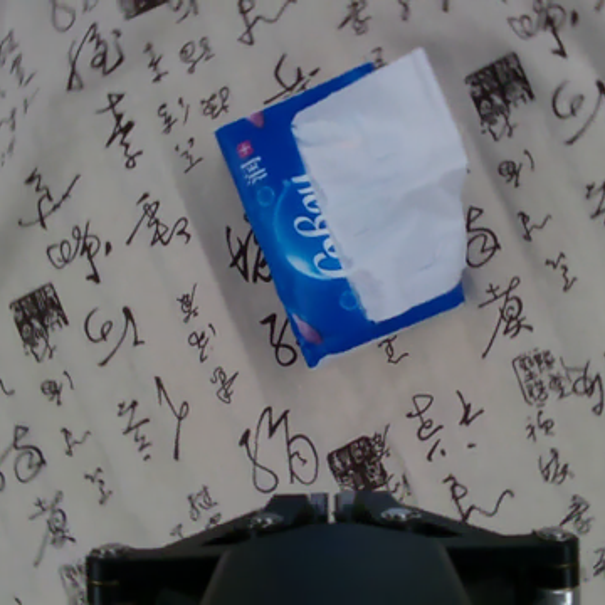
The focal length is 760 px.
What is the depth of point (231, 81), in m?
0.453
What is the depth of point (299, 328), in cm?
40.3
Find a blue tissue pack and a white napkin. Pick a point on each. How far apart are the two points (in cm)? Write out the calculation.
Blue tissue pack: at (333, 328), depth ~ 39.8 cm
White napkin: at (377, 136), depth ~ 39.0 cm
Difference across the image ~ 10.1 cm
Depth difference = 39.8 - 39.0 = 0.8 cm
Straight-line distance = sqrt(difference across the image**2 + depth difference**2) = sqrt(10.1**2 + 0.8**2) = 10.1 cm
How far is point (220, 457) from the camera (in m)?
0.456
